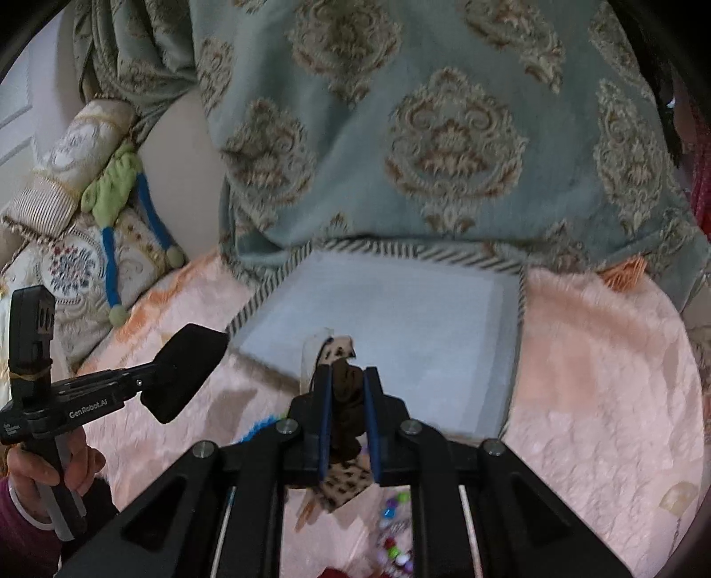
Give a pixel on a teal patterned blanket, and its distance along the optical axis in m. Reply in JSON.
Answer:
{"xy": [422, 134], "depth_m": 0.315}

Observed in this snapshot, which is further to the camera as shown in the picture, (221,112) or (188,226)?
(188,226)

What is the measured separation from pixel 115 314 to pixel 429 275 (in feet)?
2.437

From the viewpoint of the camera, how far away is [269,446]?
0.214 ft

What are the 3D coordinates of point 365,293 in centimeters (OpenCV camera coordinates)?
(3.0, -1.4, 36.3)

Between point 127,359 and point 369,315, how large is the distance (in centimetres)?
46.9

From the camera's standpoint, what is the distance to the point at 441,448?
0.206 ft

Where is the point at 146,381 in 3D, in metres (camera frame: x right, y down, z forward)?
(-0.163, 0.065, 0.176)

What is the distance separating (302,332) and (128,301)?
661 mm

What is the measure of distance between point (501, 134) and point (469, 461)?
1.254 ft

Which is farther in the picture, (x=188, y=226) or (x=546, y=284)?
(x=188, y=226)

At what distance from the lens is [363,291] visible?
366mm

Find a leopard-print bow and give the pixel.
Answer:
[342,489]

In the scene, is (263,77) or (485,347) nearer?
(485,347)

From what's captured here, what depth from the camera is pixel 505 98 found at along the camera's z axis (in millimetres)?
240

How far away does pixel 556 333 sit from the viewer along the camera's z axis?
0.233 meters

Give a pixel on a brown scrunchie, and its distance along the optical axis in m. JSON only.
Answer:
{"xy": [345, 383], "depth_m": 0.120}

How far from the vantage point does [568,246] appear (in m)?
0.280

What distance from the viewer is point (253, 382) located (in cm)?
29.8

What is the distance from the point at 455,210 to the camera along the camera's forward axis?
1.094ft
